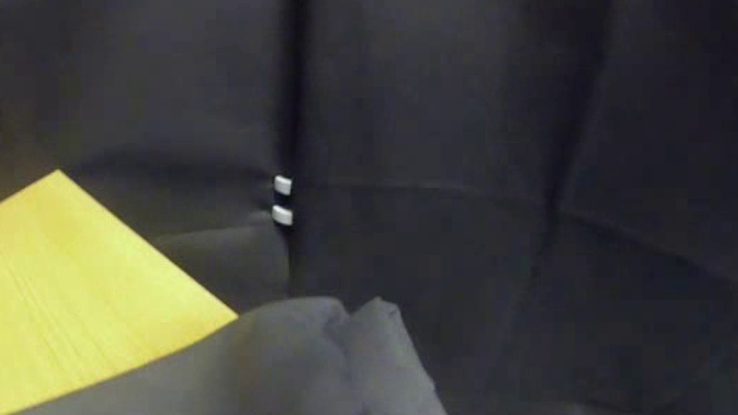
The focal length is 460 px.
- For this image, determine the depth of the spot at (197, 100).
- 48.5 cm
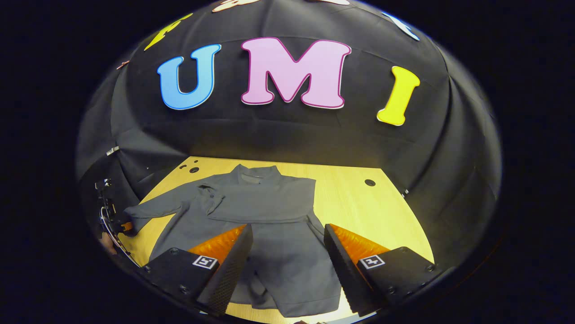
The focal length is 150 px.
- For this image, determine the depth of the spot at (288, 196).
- 47.9 cm
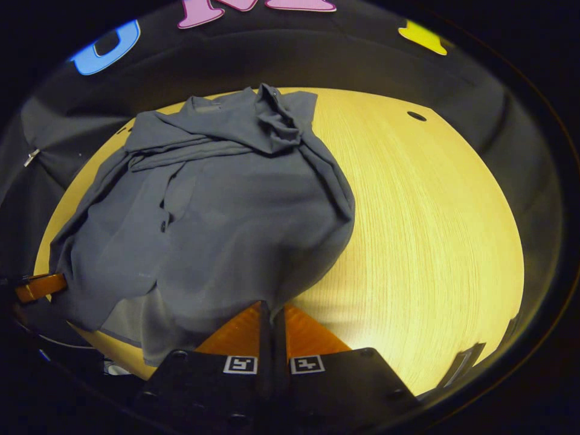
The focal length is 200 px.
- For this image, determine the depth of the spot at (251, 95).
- 37.7 cm
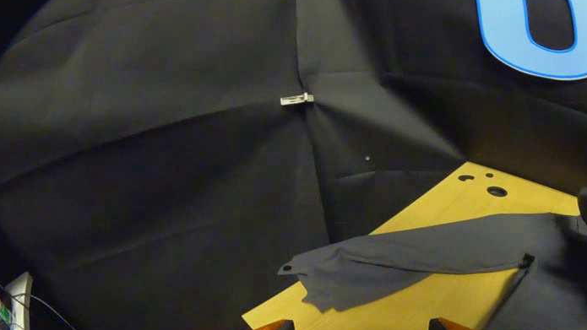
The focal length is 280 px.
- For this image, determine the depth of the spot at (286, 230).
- 77.4 cm
